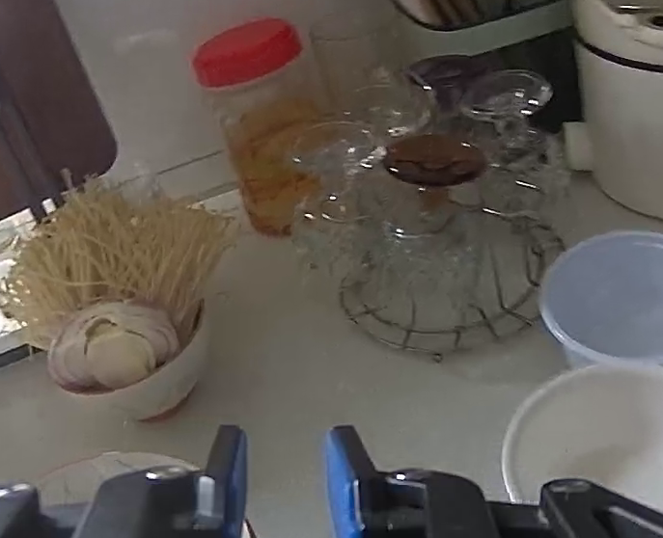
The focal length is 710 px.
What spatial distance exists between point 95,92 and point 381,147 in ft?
0.925

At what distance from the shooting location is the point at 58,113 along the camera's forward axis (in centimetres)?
55.9

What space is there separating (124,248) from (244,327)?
11.7cm

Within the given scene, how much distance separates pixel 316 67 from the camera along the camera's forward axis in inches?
23.04

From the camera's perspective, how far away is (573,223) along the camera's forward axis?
1.783 feet

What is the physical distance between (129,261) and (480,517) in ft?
1.377

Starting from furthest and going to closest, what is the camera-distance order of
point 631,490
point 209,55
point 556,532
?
1. point 209,55
2. point 631,490
3. point 556,532

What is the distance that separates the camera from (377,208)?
17.36 inches

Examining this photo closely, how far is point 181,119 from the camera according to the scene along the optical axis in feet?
2.147

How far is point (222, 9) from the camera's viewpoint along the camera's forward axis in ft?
1.985

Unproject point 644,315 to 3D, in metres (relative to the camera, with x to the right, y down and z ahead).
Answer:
(0.210, 0.031, 0.450)

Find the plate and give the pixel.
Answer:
[98,466]

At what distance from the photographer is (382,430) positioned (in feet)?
1.426

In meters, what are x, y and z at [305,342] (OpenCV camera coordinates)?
(-0.018, 0.053, 0.515)

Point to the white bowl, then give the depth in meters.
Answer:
[617,446], 0.372 meters

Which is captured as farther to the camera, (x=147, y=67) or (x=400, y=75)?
(x=147, y=67)

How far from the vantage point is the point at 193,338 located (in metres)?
0.444

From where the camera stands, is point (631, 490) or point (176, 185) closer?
point (631, 490)

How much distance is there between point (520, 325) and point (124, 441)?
0.284 m
